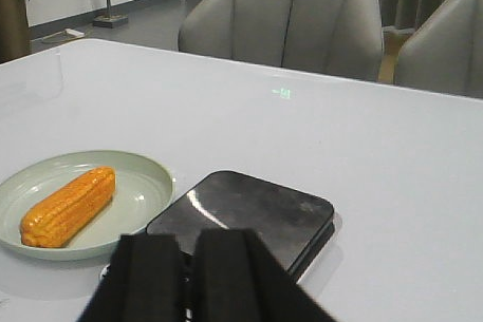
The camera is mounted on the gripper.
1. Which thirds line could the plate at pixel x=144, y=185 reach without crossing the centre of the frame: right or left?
left
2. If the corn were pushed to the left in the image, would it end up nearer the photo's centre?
no
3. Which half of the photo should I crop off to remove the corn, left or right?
left
